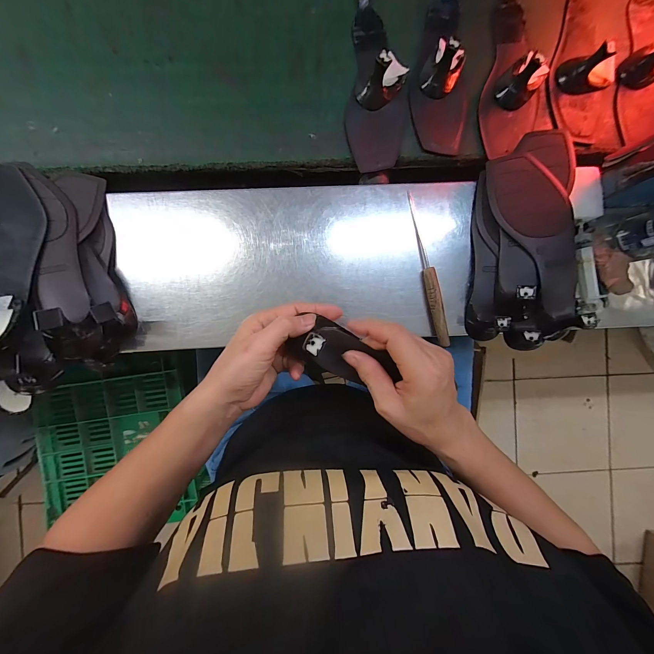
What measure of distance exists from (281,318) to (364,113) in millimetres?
318

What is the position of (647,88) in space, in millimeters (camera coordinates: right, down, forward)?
(445, -332, 403)

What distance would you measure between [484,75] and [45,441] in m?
0.986

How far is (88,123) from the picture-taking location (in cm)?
37.5

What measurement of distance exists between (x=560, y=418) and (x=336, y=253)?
4.665 feet

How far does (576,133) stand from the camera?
1.283ft

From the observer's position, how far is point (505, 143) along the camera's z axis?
1.274 feet

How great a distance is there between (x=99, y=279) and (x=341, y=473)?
339 mm

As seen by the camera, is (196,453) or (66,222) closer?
(196,453)

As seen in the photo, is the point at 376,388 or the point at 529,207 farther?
the point at 529,207

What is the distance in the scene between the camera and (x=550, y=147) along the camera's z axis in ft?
1.157

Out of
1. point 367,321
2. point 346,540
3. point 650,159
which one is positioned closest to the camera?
point 346,540

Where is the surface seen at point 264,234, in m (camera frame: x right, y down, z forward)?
(-0.079, -0.116, 0.363)

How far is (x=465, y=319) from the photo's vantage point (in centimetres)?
37.8

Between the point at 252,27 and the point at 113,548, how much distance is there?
23.23 inches

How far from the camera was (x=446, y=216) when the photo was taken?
0.374 meters

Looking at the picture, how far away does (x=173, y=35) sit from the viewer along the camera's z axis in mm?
378

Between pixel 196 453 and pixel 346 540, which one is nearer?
pixel 346 540

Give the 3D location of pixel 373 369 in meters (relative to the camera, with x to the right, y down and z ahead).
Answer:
(0.041, 0.038, 0.255)

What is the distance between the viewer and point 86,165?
371mm

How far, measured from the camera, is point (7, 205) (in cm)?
31.5

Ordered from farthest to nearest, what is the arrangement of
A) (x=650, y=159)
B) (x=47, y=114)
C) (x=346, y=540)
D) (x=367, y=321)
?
(x=47, y=114) > (x=650, y=159) > (x=367, y=321) > (x=346, y=540)

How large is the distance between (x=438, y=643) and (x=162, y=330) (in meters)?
0.378
